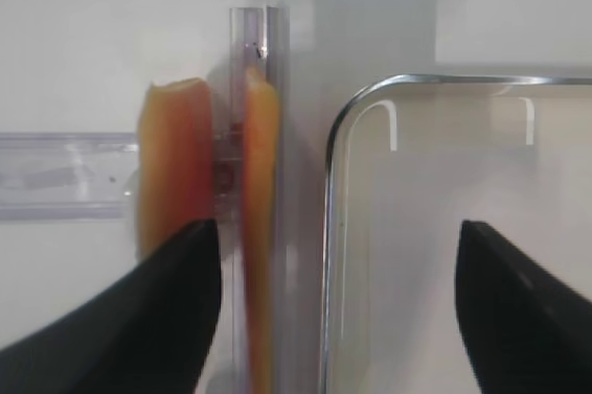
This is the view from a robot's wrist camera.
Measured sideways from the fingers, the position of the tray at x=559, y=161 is 9.9 cm to the right.
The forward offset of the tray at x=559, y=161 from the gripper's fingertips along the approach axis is 10.3 cm.
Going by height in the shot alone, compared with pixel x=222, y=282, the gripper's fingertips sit higher.
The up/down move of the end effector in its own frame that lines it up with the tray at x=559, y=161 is 2.9 cm down.
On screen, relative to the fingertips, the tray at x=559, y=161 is higher.
